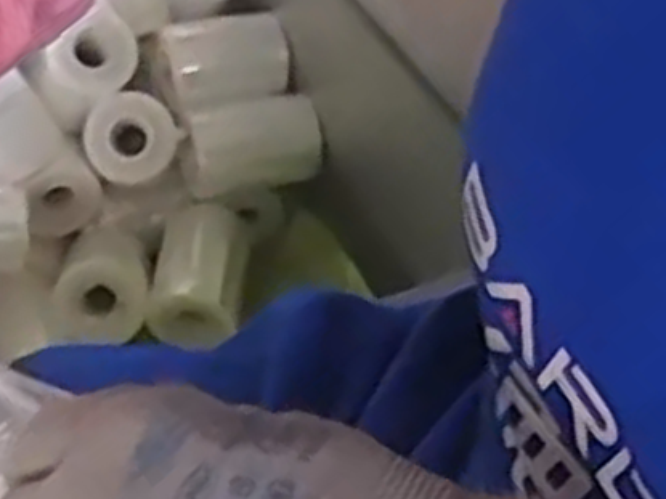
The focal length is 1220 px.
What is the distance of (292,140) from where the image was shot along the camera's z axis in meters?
0.98

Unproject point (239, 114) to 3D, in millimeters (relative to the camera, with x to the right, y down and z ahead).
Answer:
(-75, -107, 970)

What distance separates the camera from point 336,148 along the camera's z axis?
3.152ft

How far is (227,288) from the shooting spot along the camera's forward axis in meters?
0.95

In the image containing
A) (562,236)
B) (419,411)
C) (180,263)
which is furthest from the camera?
(180,263)

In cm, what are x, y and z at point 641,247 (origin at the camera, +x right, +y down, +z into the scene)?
(5.4, 0.0, 22.1)

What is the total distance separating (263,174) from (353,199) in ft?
0.25

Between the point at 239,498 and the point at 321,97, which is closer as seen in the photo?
the point at 239,498

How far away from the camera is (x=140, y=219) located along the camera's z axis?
102.1 centimetres

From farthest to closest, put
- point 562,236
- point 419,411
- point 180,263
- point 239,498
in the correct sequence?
point 180,263 > point 419,411 > point 562,236 > point 239,498

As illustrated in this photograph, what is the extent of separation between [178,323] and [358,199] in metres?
0.17

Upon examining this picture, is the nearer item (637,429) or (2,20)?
(637,429)

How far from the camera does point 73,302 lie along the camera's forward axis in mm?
912

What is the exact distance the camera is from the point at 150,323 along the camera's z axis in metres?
0.92

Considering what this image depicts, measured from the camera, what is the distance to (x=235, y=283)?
954 mm

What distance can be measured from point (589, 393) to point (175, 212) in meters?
0.81

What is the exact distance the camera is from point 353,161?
936mm

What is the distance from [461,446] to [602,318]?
18.7cm

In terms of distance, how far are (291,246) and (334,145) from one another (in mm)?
108

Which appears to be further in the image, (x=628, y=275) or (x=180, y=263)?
(x=180, y=263)

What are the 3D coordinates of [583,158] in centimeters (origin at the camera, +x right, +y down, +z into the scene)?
(4.7, -1.7, 23.5)

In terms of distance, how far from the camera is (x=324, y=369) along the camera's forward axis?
1.440 feet

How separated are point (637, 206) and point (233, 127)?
0.76 metres
